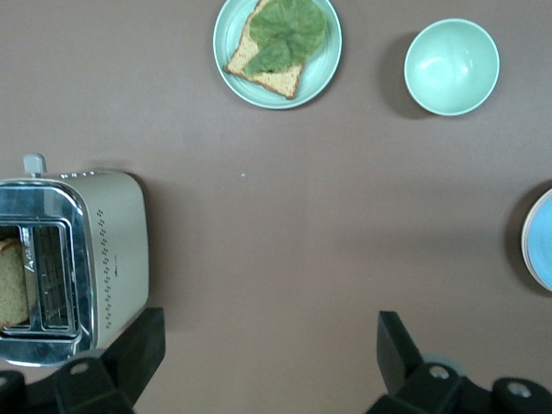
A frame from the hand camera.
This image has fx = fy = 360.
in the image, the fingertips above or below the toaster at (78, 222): Below
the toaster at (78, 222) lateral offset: Left by 26 cm
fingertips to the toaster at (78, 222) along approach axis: 29 cm
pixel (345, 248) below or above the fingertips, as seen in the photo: Above
